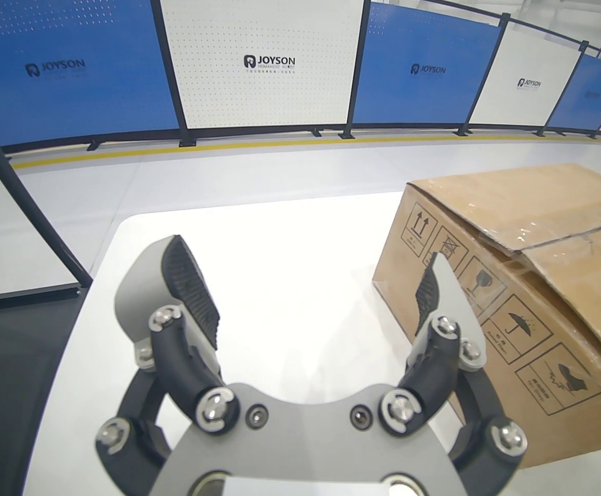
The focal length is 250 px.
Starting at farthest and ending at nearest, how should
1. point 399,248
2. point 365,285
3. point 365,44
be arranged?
point 365,44 > point 365,285 > point 399,248

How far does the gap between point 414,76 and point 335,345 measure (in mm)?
2712

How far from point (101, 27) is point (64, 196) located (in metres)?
1.111

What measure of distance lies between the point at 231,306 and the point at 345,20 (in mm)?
2339

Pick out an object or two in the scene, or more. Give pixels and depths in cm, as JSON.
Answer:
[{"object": "box", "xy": [516, 259], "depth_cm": 16.3}]

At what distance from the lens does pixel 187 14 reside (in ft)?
5.040

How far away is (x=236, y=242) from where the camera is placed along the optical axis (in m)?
0.407

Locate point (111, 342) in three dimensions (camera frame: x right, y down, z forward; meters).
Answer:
(-0.217, 0.108, 0.282)

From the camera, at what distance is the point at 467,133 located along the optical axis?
2692 mm

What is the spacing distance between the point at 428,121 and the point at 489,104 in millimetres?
749

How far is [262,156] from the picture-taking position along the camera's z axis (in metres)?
1.999

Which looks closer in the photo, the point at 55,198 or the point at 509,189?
the point at 509,189

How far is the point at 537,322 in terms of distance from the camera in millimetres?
143

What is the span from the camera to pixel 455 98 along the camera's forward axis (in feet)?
7.789

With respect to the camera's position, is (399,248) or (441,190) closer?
(441,190)

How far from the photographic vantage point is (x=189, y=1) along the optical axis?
4.884 feet

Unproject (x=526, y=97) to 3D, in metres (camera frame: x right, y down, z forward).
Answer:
(2.584, -1.730, 2.503)

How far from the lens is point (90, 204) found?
1454 mm
